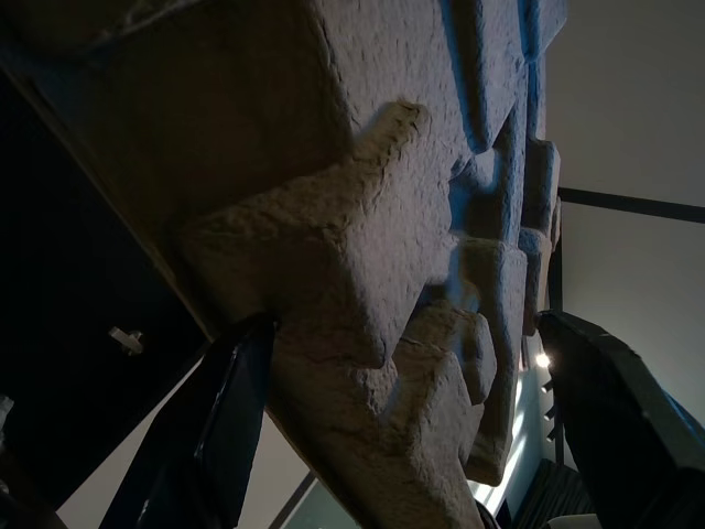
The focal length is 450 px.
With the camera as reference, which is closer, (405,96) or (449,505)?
(405,96)

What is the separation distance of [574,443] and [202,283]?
8.5cm

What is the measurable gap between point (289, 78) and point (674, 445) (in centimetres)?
8.3

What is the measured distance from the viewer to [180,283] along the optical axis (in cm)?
10.3

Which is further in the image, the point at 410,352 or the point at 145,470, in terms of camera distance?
the point at 410,352

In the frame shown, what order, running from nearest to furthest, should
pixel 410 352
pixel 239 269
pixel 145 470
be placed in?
pixel 145 470 < pixel 239 269 < pixel 410 352

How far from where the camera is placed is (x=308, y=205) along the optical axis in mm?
80

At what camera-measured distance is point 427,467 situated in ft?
0.417

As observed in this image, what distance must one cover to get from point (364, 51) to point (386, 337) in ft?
0.184

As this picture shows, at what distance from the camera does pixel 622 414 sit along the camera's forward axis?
76mm

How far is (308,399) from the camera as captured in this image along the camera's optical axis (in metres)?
0.119

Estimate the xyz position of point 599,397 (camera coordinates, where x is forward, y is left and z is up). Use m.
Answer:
(0.083, -0.044, -0.025)

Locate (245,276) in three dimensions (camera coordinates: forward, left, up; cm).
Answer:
(9.3, 2.4, -0.3)

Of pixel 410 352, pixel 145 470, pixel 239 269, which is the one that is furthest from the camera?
pixel 410 352

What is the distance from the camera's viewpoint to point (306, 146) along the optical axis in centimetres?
8.3

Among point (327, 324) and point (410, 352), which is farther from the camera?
point (410, 352)

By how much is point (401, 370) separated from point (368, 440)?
0.022 m

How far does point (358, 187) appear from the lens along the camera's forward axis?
7.9 cm

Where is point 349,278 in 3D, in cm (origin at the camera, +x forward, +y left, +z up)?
(8.2, 0.2, -0.3)

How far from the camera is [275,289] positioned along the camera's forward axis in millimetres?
92

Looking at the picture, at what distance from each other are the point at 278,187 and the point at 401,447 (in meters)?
0.075

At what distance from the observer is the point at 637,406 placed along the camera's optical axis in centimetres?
7.3
